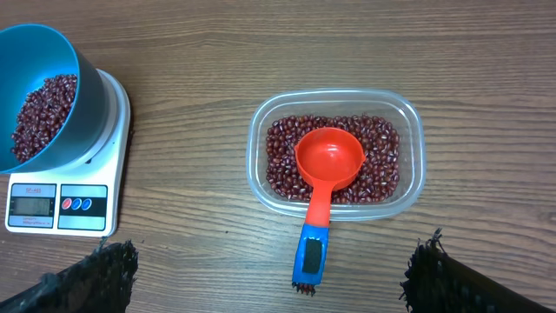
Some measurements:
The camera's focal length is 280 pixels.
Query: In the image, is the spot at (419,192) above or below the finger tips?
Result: Above.
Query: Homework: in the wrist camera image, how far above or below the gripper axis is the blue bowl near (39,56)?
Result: 4 centimeters up.
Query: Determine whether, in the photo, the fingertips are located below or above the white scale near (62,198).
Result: Below.
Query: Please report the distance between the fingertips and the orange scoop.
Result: Around 21 centimeters.
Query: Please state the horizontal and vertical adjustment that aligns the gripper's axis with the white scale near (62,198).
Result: 27 centimeters left, 13 centimeters down.
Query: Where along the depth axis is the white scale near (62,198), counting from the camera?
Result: Around 35 centimeters.
